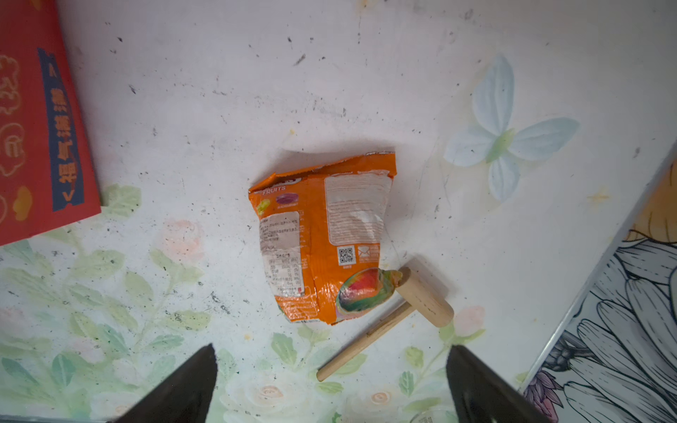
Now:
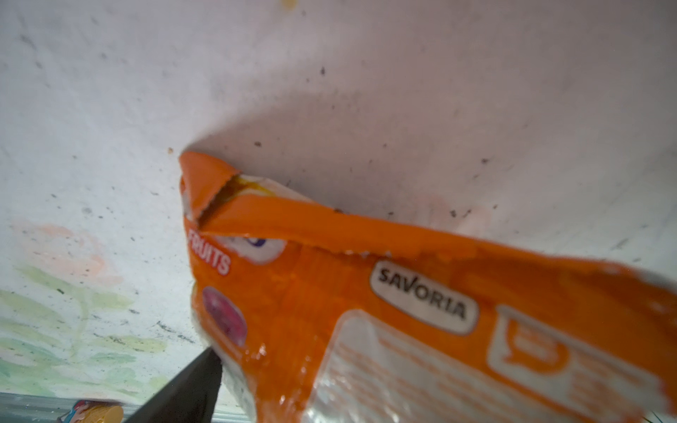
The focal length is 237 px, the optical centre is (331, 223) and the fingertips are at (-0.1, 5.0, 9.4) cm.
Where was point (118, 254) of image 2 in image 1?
[208, 236]
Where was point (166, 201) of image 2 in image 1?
[240, 202]
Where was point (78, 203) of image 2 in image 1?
[201, 207]
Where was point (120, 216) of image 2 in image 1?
[217, 212]
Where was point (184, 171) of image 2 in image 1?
[252, 185]
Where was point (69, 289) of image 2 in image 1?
[170, 266]
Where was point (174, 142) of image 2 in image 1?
[250, 175]
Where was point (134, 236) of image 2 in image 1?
[220, 223]
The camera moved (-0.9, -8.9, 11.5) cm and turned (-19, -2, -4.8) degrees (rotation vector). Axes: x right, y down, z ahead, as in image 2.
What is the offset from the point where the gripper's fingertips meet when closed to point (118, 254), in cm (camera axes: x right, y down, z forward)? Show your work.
Match in image 1: (208, 236)
Lens distortion: small
Without the rotation = (208, 236) rotated by (19, 2, 4.8) degrees = (216, 146)
Shift in y = 146 - 254 = -108 px
Pixels from centre = 146 - 223 = -77 px
Depth = (focal length · move down - pixels from centre · move ahead) / shift = (237 · (-8.9) - (-77) · 11.5) / (-108) = (-2109.3 - (-885.5)) / (-108) = -1223.8 / (-108) = 11.3 cm
Right of the camera = (x - centre x) · depth / focal length = (118 - 331) · 11.3 / 237 = -10.2 cm
Down from the camera = (y - centre y) · depth / focal length = (254 - 223) · 11.3 / 237 = 1.5 cm
From the fingertips = (right, down, depth) - fingertips = (-10.2, 1.5, 11.3) - (-0.1, 5.0, 9.4) = (-10.1, -3.5, 1.9) cm
Would closing now pinch that exact spot? no
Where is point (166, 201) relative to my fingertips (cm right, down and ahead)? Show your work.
Match in image 1: (240, 202)
Lens distortion: small
Without the rotation = (240, 202) rotated by (19, 2, 4.8) degrees = (247, 110)
Shift in y = 110 - 201 = -91 px
Pixels from centre = 110 - 223 = -113 px
Depth = (focal length · move down - pixels from centre · move ahead) / shift = (237 · (-8.9) - (-113) · 11.5) / (-91) = (-2109.3 - (-1299.5)) / (-91) = -809.8 / (-91) = 8.9 cm
Right of the camera = (x - centre x) · depth / focal length = (166 - 331) · 8.9 / 237 = -6.2 cm
Down from the camera = (y - centre y) · depth / focal length = (201 - 223) · 8.9 / 237 = -0.8 cm
From the fingertips = (right, down, depth) - fingertips = (-6.2, -0.8, 8.9) - (-0.1, 5.0, 9.4) = (-6.1, -5.8, -0.5) cm
Would closing now pinch that exact spot? no
